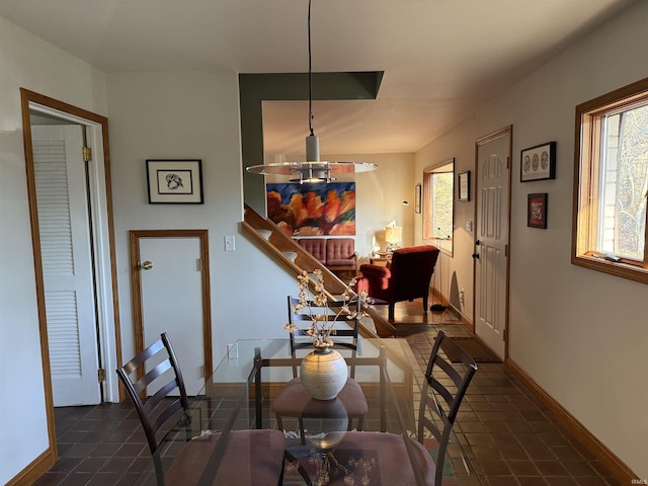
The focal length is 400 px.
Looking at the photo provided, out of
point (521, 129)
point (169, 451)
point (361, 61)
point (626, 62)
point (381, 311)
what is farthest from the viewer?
point (381, 311)

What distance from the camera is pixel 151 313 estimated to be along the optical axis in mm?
2973

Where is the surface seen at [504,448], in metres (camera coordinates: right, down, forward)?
(1.06, 1.20, 2.34)

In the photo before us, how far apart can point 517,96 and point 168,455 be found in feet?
11.0

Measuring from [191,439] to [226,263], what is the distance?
1444 mm

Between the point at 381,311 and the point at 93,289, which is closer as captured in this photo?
the point at 93,289

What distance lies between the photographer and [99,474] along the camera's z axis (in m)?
2.16

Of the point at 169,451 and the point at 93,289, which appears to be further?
the point at 93,289

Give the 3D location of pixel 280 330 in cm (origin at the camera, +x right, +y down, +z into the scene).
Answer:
(-32, 66, 300)

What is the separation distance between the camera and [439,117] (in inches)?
172

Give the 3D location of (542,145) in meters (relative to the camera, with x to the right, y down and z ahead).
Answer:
(1.52, -0.68, 2.78)

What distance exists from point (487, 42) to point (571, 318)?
1.74m

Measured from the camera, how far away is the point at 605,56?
6.98 feet

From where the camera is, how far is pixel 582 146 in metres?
2.34

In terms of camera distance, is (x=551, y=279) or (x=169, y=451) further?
(x=551, y=279)

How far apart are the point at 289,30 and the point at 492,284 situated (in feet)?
9.38

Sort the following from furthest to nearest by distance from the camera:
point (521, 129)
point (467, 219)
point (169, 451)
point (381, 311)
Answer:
point (381, 311), point (467, 219), point (521, 129), point (169, 451)

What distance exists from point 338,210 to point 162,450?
6.12 m

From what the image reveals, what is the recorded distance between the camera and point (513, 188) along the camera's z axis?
10.8ft

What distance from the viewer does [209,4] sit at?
1.84 m

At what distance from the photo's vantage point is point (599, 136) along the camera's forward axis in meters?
2.29

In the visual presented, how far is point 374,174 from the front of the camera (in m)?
7.30

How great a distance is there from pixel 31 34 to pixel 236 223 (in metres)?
1.55
